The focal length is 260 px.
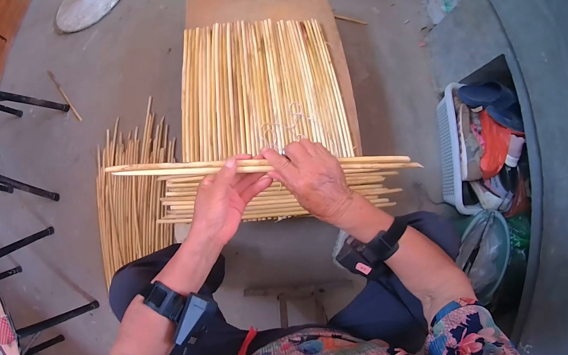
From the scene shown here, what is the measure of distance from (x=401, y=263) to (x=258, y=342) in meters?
0.258

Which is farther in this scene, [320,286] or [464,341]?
[320,286]

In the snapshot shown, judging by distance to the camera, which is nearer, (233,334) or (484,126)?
(233,334)

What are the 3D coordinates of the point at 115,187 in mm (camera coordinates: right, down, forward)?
(-523, 31, 699)

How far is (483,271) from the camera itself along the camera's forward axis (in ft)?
1.964

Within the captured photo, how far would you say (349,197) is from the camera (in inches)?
13.86

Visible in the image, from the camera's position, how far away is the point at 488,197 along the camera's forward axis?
0.651 m

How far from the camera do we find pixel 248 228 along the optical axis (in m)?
0.761

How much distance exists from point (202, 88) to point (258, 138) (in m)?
0.177

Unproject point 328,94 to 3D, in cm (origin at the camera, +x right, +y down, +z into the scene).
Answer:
(10.9, -19.6, 60.3)

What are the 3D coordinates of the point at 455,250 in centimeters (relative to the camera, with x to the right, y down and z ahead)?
(27.7, 11.2, 34.1)

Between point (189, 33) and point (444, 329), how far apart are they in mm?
764

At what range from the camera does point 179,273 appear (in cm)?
29.6

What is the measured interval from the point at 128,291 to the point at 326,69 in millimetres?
617

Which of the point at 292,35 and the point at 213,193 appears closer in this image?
the point at 213,193

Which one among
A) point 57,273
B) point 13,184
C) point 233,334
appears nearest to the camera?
point 233,334

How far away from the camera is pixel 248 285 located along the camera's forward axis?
2.367 feet

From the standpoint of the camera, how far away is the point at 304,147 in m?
0.344

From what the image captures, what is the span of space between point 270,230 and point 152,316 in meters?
0.516

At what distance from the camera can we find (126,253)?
693 millimetres

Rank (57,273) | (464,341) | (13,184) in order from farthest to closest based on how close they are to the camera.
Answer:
1. (57,273)
2. (13,184)
3. (464,341)

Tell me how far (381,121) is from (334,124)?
29.7cm

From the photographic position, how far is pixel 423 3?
89.6 centimetres
